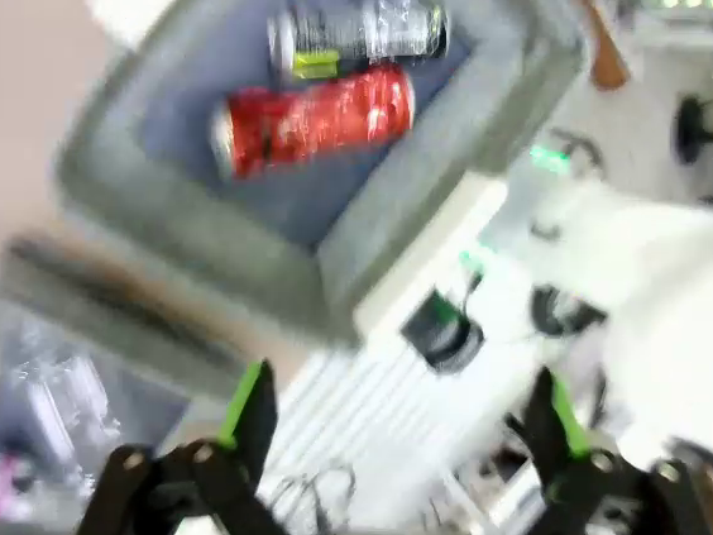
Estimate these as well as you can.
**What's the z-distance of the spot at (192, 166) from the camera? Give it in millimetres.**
roughly 306 mm

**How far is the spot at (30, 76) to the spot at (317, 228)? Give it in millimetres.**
roughly 246 mm

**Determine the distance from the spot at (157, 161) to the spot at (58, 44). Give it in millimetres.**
roughly 113 mm

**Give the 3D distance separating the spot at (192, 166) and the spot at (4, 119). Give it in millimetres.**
roughly 144 mm

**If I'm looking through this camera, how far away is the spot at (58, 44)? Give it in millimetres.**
roughly 233 mm

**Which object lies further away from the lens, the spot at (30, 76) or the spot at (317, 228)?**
the spot at (317, 228)

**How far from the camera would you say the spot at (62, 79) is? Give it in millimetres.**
roughly 243 mm

